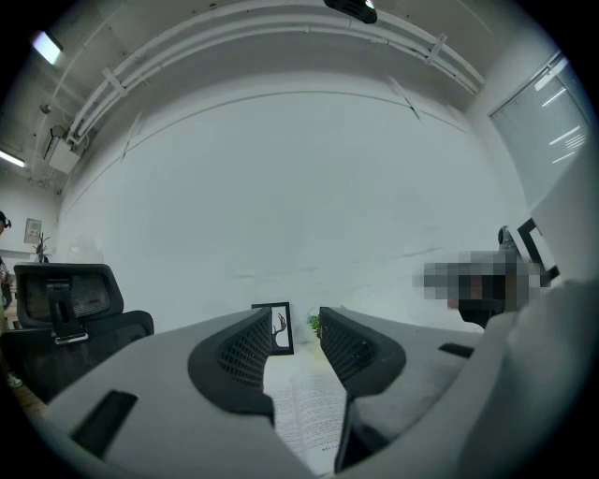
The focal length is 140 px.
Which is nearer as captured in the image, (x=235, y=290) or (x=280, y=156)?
(x=235, y=290)

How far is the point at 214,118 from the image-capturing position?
66.8 centimetres

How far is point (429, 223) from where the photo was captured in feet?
1.90

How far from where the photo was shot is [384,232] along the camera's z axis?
0.57 meters

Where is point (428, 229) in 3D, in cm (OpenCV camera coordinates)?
(66.2, -5.1, 57.3)

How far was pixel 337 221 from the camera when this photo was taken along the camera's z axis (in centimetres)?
58.0

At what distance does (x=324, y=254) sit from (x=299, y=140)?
1.886 feet

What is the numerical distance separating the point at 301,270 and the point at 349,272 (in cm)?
19.6

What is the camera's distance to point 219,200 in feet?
1.95

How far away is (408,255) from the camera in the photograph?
556mm

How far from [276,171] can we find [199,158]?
0.47m

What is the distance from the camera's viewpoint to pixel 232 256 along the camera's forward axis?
1.842 ft

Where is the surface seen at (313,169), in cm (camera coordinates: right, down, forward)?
(6.7, -32.3, 61.1)

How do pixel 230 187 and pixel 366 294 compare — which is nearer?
pixel 366 294

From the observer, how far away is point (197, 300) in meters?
0.54

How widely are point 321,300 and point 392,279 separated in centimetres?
32.9

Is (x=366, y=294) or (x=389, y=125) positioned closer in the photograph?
(x=366, y=294)
